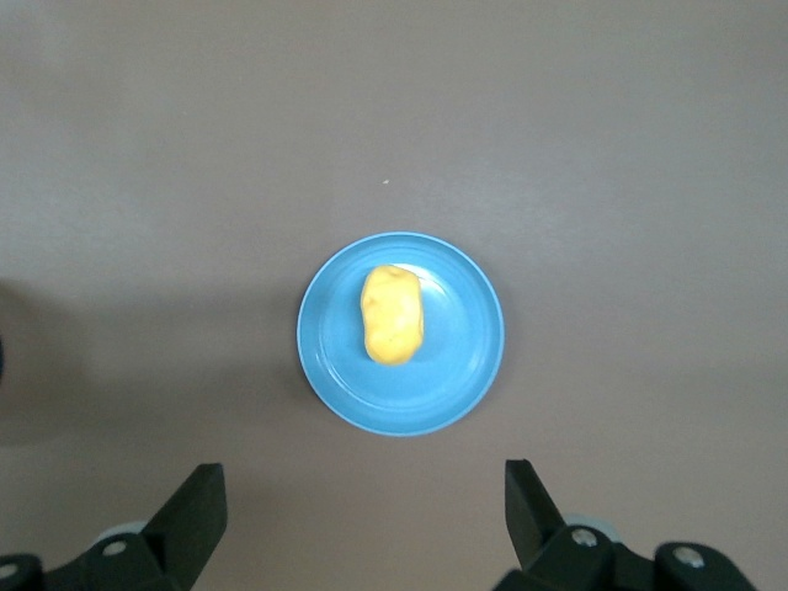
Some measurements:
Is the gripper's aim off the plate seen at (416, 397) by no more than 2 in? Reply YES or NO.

NO

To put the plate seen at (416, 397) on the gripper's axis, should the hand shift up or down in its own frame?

down

